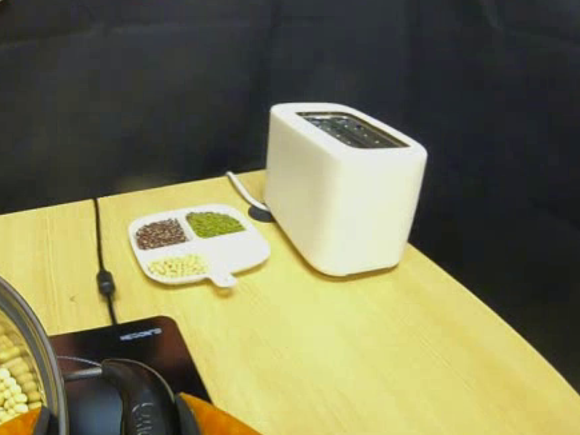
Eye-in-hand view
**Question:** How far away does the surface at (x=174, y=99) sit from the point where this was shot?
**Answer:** About 76.0 cm.

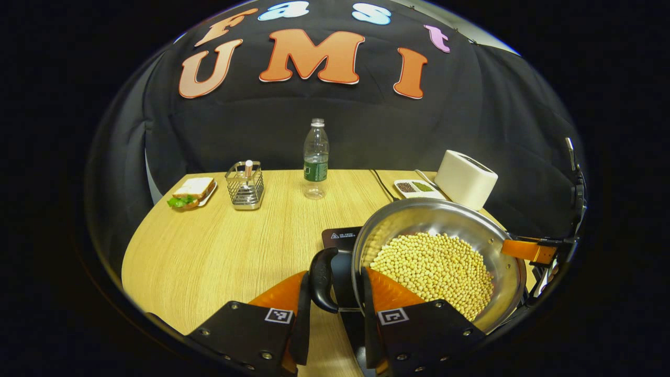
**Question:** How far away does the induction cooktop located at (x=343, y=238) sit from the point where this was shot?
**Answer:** About 27.5 cm.

